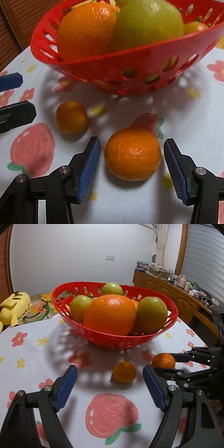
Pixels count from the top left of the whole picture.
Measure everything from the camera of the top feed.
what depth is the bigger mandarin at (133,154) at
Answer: 0.104 metres
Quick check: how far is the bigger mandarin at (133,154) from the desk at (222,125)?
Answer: 0.107 metres
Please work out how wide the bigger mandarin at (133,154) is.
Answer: 0.044 metres
